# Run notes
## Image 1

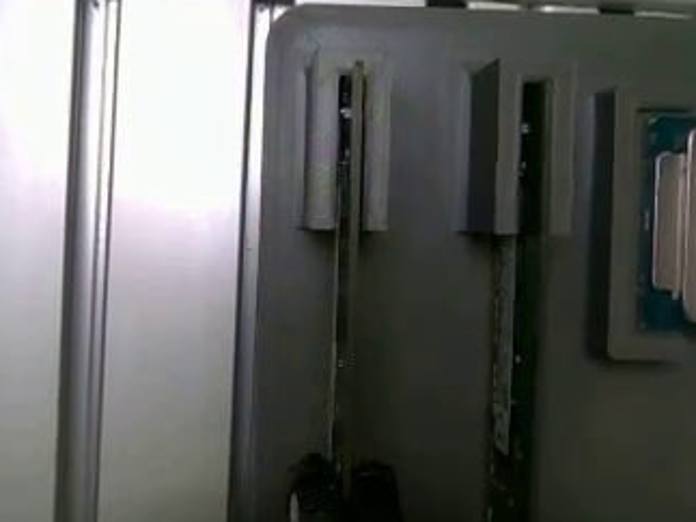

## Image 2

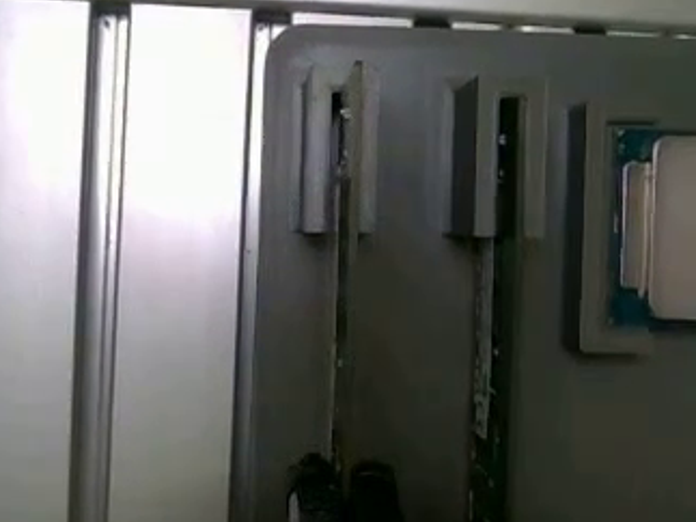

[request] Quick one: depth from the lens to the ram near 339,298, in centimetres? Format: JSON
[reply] {"result_cm": 19.2}
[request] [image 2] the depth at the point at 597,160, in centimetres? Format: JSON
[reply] {"result_cm": 19.7}
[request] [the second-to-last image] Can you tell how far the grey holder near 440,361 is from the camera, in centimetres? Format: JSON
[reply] {"result_cm": 18.9}
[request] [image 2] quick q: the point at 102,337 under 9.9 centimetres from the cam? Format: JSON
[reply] {"result": false}
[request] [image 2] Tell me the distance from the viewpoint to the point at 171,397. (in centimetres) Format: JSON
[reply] {"result_cm": 20.5}
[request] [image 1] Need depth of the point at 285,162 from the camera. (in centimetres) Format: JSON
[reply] {"result_cm": 18.2}
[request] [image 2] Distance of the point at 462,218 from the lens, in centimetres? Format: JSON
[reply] {"result_cm": 19.3}
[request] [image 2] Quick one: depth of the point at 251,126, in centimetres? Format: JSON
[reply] {"result_cm": 20.7}
